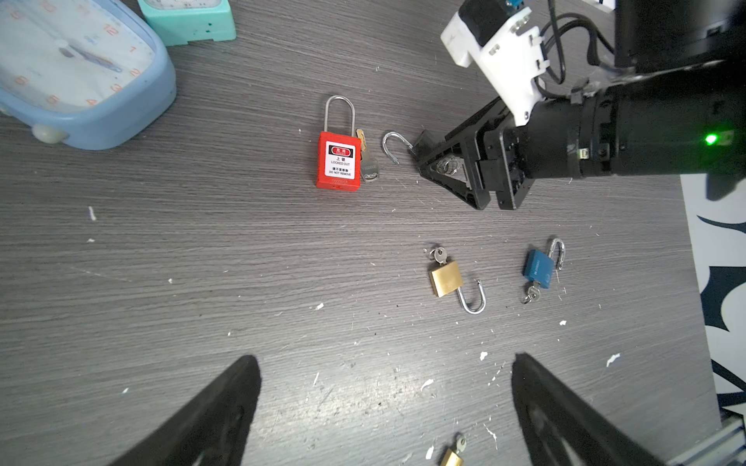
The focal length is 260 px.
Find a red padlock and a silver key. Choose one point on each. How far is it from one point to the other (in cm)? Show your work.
Red padlock: at (338, 175), depth ~ 23.6 cm
Silver key: at (369, 166), depth ~ 26.9 cm
Difference across the image ~ 3.0 cm
Depth difference = 26.9 - 23.6 = 3.3 cm
Straight-line distance = sqrt(difference across the image**2 + depth difference**2) = sqrt(3.0**2 + 3.3**2) = 4.5 cm
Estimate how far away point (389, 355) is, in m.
0.256
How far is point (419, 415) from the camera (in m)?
0.259
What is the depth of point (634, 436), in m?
0.373
